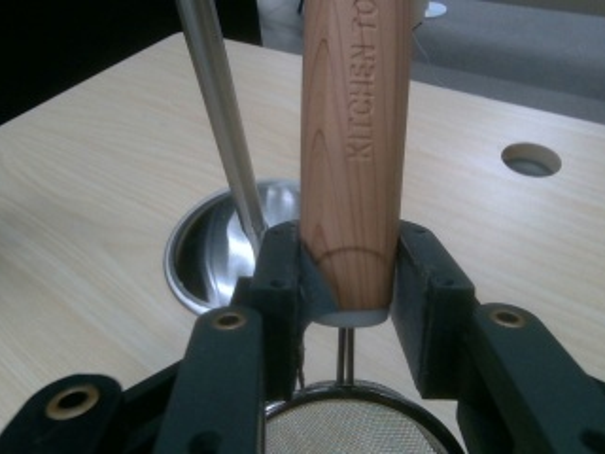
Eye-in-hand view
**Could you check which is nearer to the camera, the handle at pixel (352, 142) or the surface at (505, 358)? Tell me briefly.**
Pretty sure it's the surface at (505, 358).

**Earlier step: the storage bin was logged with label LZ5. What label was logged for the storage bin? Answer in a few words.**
Label LZ5

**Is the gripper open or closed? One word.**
Closed

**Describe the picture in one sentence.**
A dark gripper holds the wood-look handle of a mesh strainer above a light wooden table, with a shiny metal ladle behind it.

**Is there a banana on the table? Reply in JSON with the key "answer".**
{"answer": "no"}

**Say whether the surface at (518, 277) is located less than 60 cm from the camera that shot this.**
yes

